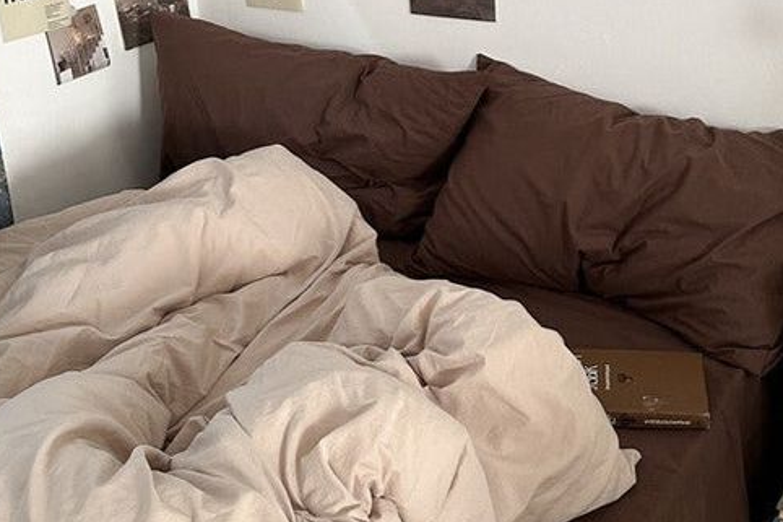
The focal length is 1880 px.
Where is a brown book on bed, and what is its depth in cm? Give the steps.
Position in the image: (648, 386)
Endpoints: (577, 356), (709, 402)
Size in the image = √((709 − 577)² + (402 − 356)²) = 140 px
Physical size ≈ 19.5 cm
Distance from the camera = focal length × physical size ÷ size in the image = 1880 × 19.5 ÷ 140 = 261.9 cm
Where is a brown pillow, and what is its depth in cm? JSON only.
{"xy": [642, 210], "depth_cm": 279.8}
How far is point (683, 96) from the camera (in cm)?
294.8
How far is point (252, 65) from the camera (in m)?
3.131
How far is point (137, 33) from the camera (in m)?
3.305
